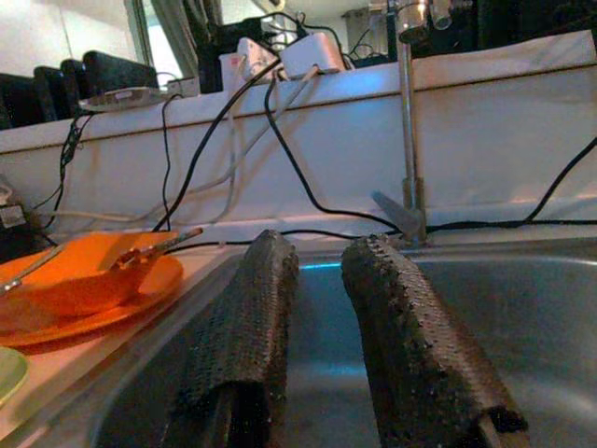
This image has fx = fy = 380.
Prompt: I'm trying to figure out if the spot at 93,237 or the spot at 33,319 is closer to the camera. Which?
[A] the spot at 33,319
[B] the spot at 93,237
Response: [A] the spot at 33,319

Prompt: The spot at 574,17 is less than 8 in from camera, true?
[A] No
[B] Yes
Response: [A] No

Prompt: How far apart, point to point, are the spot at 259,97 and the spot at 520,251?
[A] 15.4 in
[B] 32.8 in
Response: [A] 15.4 in

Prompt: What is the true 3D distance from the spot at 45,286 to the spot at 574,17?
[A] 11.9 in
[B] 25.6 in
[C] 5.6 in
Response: [B] 25.6 in

